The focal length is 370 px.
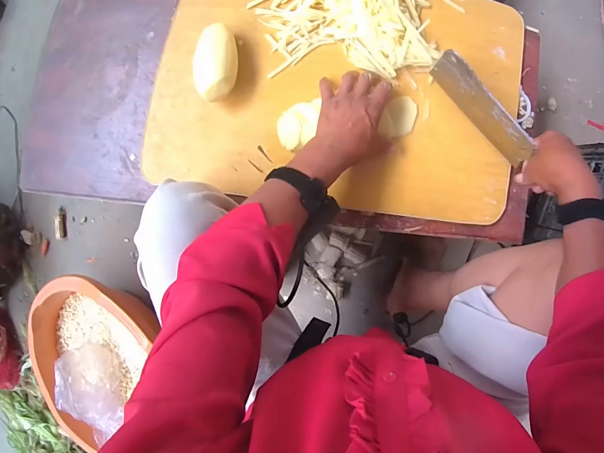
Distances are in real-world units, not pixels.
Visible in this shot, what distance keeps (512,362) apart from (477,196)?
10.84 inches

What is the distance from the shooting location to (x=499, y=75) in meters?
0.495

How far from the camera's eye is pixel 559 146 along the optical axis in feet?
1.059

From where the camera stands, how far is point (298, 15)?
507mm

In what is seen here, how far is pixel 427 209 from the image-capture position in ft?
1.713

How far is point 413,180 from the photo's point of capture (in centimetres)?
51.4

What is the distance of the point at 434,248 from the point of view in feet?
2.551

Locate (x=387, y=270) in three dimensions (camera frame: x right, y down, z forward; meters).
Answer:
(0.195, 0.101, 0.814)

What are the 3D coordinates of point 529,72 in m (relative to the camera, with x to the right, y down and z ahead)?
(0.378, -0.281, 0.504)

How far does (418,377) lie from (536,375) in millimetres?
146

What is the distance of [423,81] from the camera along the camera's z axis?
1.657 ft

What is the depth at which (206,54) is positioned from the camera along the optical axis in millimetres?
475

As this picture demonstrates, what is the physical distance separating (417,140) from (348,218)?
0.155 metres

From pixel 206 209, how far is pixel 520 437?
35.8 cm

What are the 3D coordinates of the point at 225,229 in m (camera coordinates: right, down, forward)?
(-0.074, 0.003, 0.343)

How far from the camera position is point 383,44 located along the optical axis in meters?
0.485
